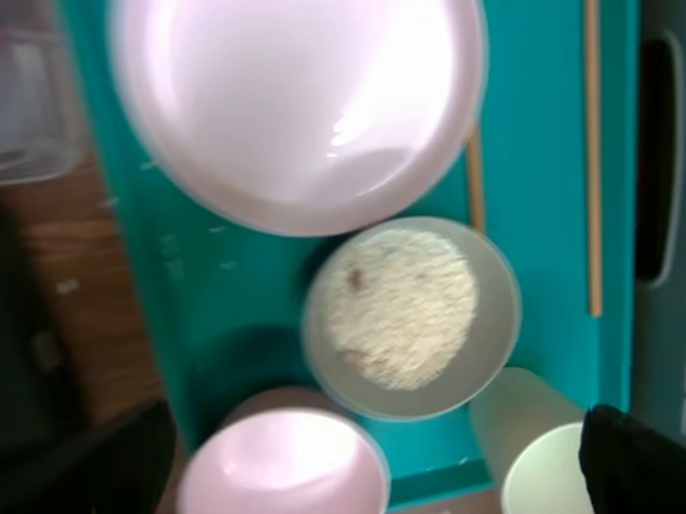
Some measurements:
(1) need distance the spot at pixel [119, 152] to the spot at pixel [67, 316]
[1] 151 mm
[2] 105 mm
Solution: 2
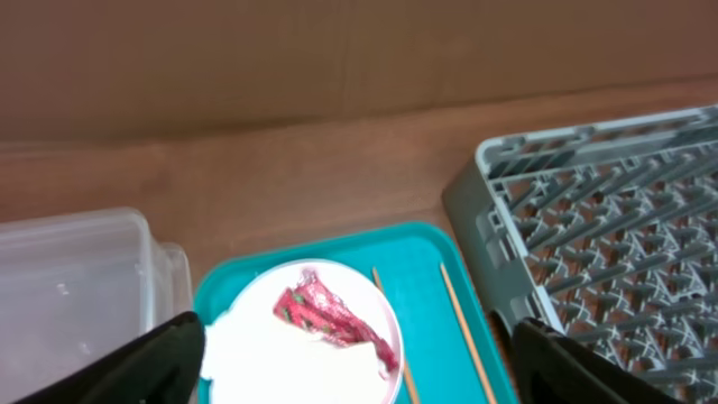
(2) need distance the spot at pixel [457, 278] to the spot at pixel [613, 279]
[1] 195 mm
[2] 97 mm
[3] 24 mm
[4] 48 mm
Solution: 1
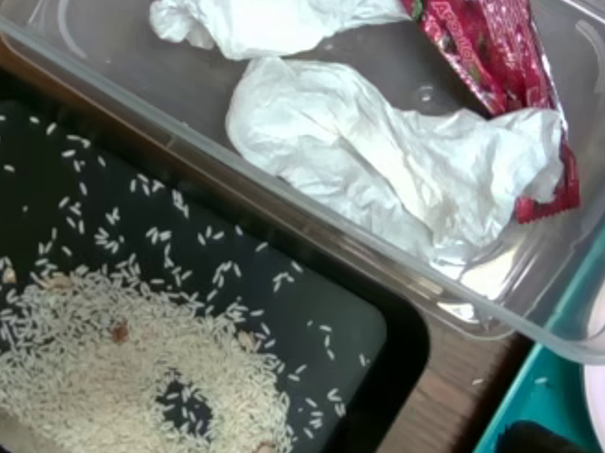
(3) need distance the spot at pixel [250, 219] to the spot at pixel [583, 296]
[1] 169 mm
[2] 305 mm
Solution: 1
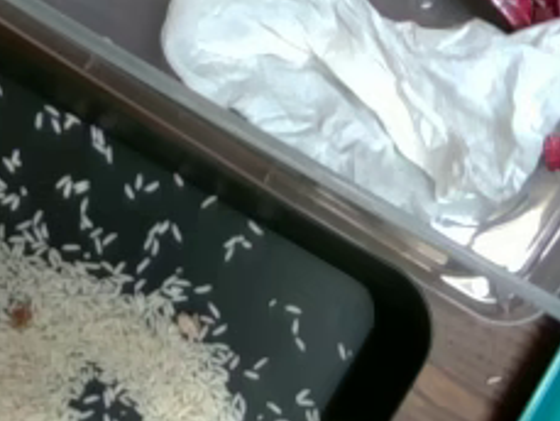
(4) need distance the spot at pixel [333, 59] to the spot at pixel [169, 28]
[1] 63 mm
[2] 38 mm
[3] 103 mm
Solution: 1
